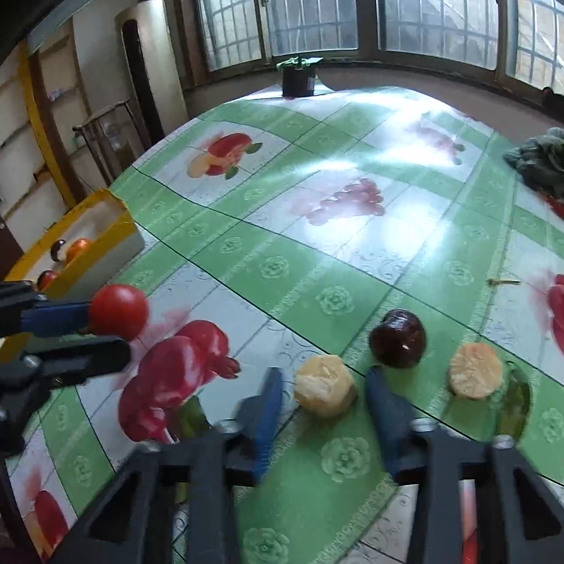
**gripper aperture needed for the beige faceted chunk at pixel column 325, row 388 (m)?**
0.026m

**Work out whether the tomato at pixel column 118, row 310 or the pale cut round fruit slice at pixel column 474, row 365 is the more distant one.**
the pale cut round fruit slice

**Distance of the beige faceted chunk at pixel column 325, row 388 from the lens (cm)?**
11.0cm

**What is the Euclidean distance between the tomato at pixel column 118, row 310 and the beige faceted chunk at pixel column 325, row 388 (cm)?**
9.7cm

